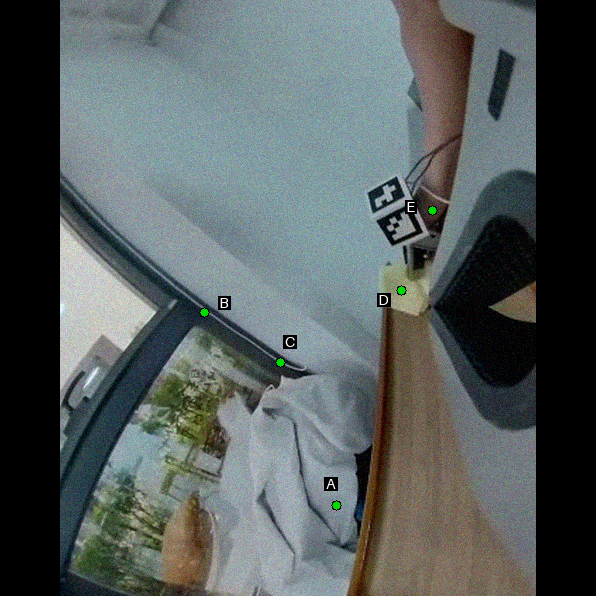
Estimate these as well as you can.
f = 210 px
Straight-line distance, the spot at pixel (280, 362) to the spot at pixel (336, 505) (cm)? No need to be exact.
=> 45 cm
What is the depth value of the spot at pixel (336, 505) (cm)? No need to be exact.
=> 36 cm
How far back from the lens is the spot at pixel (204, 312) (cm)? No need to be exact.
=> 64 cm
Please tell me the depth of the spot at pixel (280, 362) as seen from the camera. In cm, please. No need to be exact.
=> 71 cm
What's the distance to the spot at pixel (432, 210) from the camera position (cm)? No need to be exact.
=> 25 cm
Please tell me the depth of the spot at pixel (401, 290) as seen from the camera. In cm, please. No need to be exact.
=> 39 cm
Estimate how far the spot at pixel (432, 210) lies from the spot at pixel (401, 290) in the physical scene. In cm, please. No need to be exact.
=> 17 cm
